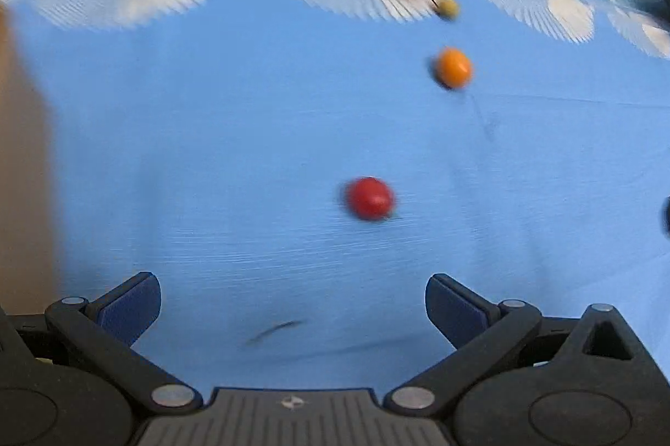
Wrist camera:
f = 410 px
The red fruit at column 369, row 199 is approximately 34mm in width.
The camera's distance to the orange fruit at column 454, row 68 comes out to 356mm.
In the real scene, the blue cloth at column 225, row 141 and the small yellowish fruit at column 449, row 7 are separated by 311mm, point to point.
